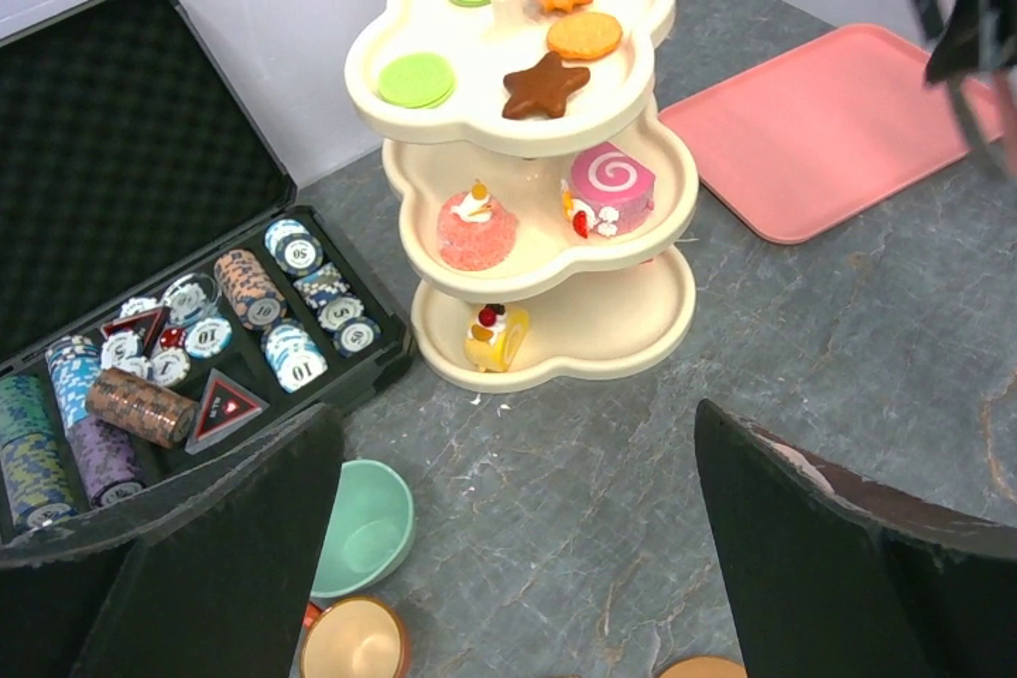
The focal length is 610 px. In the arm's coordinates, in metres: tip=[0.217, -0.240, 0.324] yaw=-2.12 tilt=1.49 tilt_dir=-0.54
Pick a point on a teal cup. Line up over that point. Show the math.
Teal cup: at (370, 530)
Spot straight below the gripper: (578, 636)
Offset right in the image: about -0.151 m
Offset up in the image: about 0.076 m
Image right, in the arm's axes = (cos(yaw), sin(yaw)) = (cos(-2.12), sin(-2.12)) = (-0.522, -0.853)
Image up, in the arm's axes = (-sin(yaw), cos(yaw)) = (0.853, -0.522)
Move = offset right * image right + offset up * image up = -0.151 * (-0.522, -0.853) + 0.076 * (0.853, -0.522) = (0.144, 0.089) m
New position = tip + move = (0.217, -0.240) + (0.144, 0.089) = (0.361, -0.151) m
Length of the move = sqrt(0.144^2 + 0.089^2) = 0.169 m
Already lined up (within 0.02 m)? 0.169 >= 0.02, so no
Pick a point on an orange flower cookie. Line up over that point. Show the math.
Orange flower cookie: at (586, 34)
Spot straight below the gripper: (578, 636)
Offset right in the image: about 0.033 m
Offset up in the image: about 0.272 m
Image right, in the arm's axes = (cos(yaw), sin(yaw)) = (cos(-2.12), sin(-2.12)) = (-0.522, -0.853)
Image up, in the arm's axes = (-sin(yaw), cos(yaw)) = (0.853, -0.522)
Move = offset right * image right + offset up * image up = 0.033 * (-0.522, -0.853) + 0.272 * (0.853, -0.522) = (0.215, -0.170) m
New position = tip + move = (0.217, -0.240) + (0.215, -0.170) = (0.432, -0.410) m
Length of the move = sqrt(0.215^2 + (-0.170)^2) = 0.274 m
Already lined up (within 0.02 m)? 0.274 >= 0.02, so no
